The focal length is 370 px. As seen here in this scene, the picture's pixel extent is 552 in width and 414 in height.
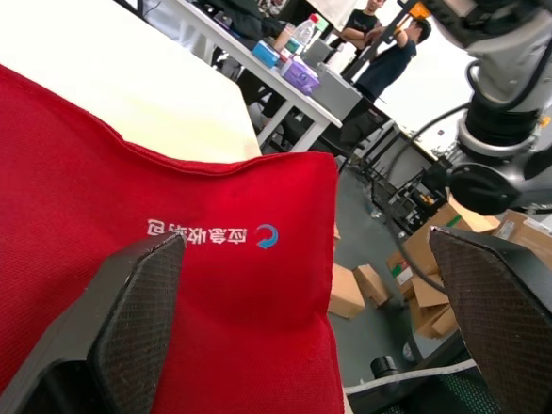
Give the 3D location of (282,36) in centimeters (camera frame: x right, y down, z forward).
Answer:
(2.0, -56.0, 120.5)

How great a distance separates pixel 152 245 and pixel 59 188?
0.04m

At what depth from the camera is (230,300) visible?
0.11 meters

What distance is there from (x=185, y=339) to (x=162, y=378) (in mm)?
13

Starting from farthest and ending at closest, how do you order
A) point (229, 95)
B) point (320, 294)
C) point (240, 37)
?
point (240, 37), point (229, 95), point (320, 294)

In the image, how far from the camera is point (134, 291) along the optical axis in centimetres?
6.8

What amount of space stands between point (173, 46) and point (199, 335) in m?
0.47

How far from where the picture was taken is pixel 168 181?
0.13 metres

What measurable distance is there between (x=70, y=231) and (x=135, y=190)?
0.03m

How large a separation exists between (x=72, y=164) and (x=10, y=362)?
0.192 feet

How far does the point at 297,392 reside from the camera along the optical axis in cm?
9.6

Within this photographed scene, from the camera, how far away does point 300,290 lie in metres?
0.12

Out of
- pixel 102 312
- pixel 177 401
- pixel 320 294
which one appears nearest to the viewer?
pixel 102 312

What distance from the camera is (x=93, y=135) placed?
12.3cm

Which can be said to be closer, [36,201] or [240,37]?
[36,201]

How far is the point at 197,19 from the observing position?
3.381 ft

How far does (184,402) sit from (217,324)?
0.079 feet

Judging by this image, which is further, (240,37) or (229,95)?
(240,37)

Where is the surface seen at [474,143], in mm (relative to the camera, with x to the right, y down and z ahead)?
(182, -58, 338)

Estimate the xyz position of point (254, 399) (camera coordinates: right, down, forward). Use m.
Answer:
(-0.005, 0.048, 0.093)

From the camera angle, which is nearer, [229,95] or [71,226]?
[71,226]

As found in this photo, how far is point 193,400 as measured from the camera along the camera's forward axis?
0.09 meters

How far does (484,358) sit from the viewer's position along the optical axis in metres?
0.08
